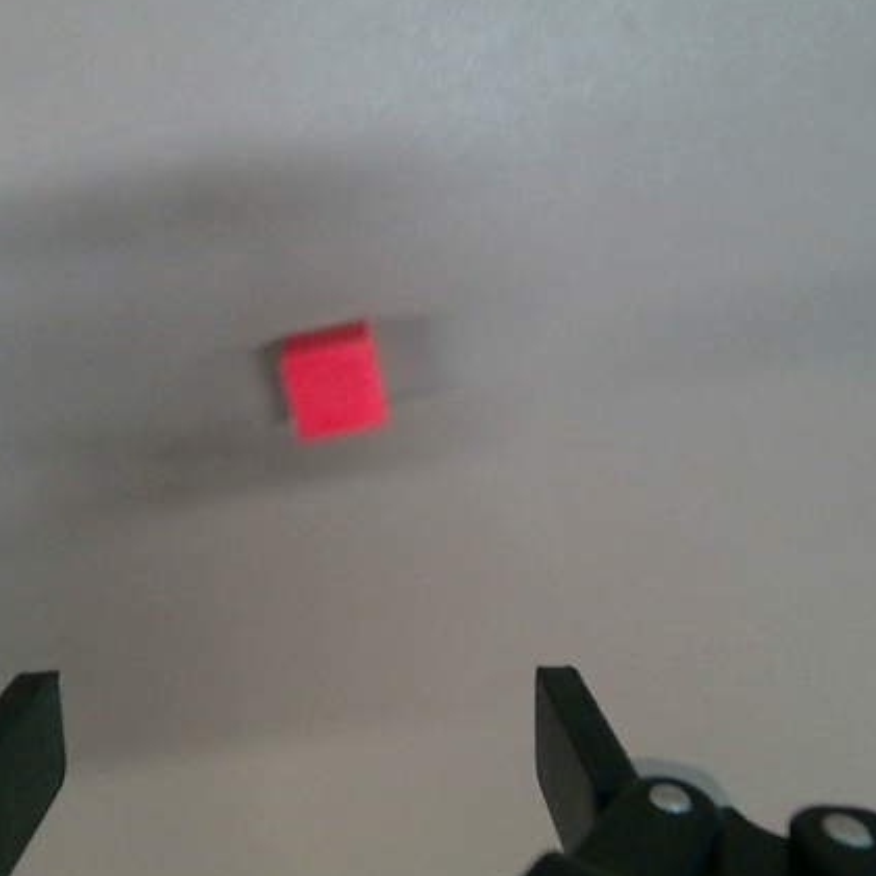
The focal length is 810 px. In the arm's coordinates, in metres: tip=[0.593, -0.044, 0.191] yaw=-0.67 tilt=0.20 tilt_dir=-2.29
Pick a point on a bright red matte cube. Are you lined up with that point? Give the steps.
Bright red matte cube: at (327, 367)
Spot straight below the gripper: (325, 413)
Offset right in the image ≈ 0.001 m
Offset up in the image ≈ 0.019 m
Image right, in the arm's axes = (cos(yaw), sin(yaw)) = (cos(-0.67), sin(-0.67)) = (0.784, -0.621)
Image up, in the arm's axes = (-sin(yaw), cos(yaw)) = (0.621, 0.784)
Move = offset right × image right + offset up × image up = 0.001 × (0.784, -0.621) + 0.019 × (0.621, 0.784) = (0.013, 0.014) m
New position = tip + move = (0.593, -0.044) + (0.013, 0.014) = (0.606, -0.030) m
Distance to move = √(0.013² + 0.014²) = 0.019 m
Lined up (within 0.02 m)? 0.019 < 0.02, so yes
